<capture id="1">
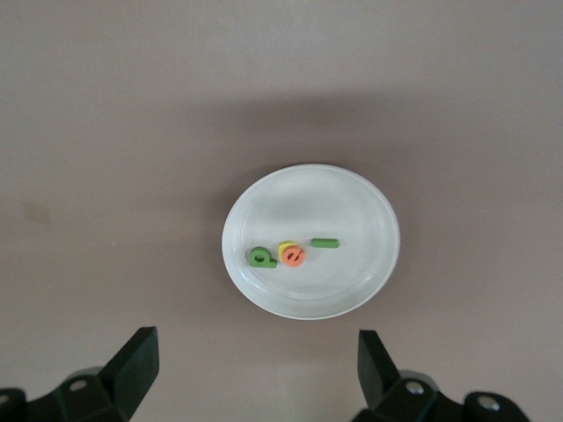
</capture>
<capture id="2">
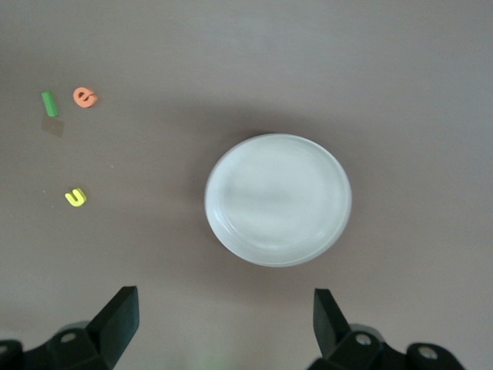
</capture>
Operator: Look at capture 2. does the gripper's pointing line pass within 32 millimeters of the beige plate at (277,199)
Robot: No
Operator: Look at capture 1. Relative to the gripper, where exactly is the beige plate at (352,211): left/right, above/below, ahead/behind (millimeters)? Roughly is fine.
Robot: 91 millimeters to the right, 35 millimeters up, 227 millimeters forward
